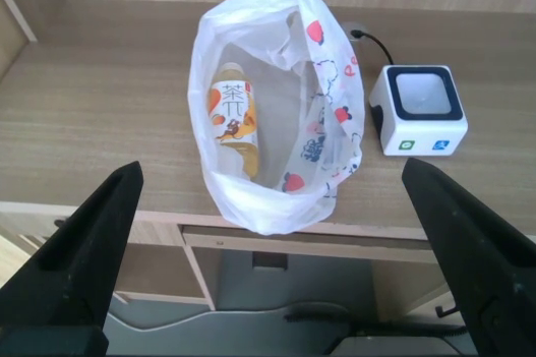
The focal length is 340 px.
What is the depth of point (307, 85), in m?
0.524
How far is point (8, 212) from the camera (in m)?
0.434
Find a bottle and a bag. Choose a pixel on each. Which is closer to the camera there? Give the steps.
Bottle: pixel (232, 105), depth ≈ 42.7 cm
Bag: pixel (277, 34), depth ≈ 49.9 cm
Comparison: 42.7 < 49.9
Closer to the camera: bottle
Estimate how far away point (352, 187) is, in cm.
43.6
